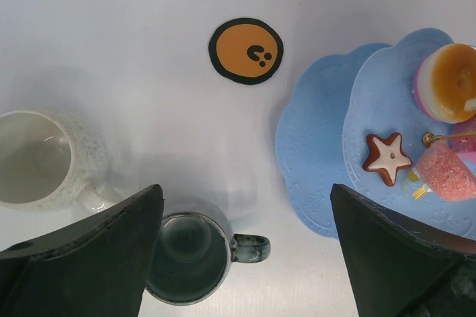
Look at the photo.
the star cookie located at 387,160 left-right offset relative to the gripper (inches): right: 5
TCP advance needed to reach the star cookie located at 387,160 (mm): 78
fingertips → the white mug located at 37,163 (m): 0.26
